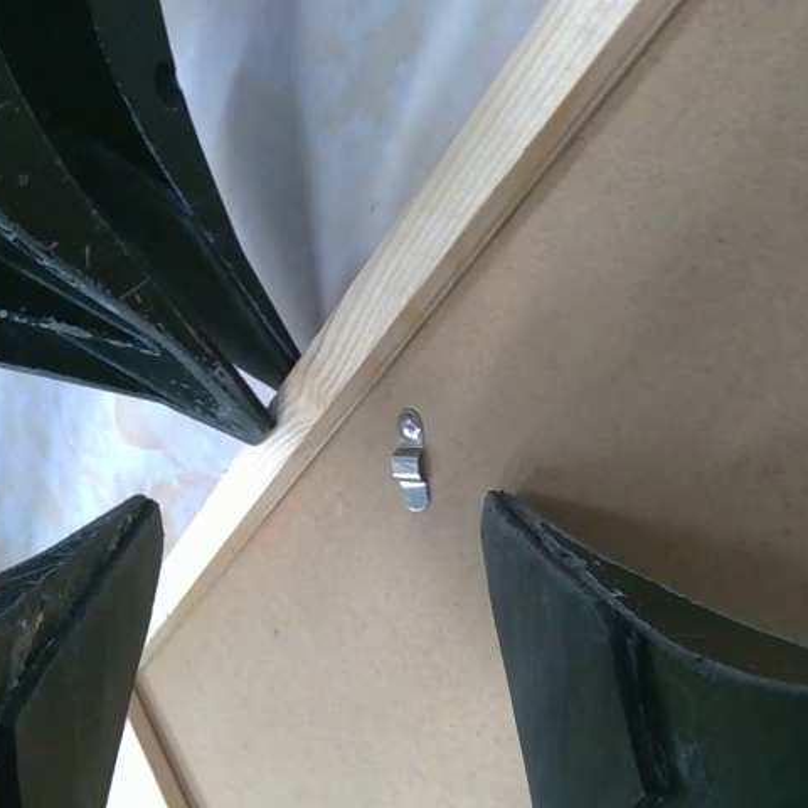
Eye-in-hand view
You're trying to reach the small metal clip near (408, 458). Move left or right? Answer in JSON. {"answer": "right"}
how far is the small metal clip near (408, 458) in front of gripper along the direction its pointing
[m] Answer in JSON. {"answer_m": 0.017}
